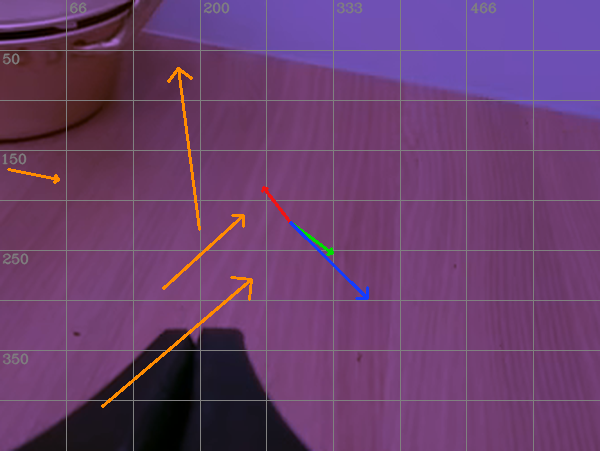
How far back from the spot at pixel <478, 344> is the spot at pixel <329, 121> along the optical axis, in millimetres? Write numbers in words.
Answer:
one hundred twenty-four millimetres
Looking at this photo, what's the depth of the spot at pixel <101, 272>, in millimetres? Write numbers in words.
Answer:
three hundred one millimetres
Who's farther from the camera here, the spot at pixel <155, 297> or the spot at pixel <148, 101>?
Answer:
the spot at pixel <148, 101>
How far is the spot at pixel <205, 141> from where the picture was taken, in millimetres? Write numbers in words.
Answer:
three hundred ninety millimetres
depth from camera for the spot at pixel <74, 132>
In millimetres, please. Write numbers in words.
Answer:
three hundred seventy-eight millimetres
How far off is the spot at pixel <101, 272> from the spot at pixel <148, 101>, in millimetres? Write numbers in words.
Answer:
one hundred forty-eight millimetres
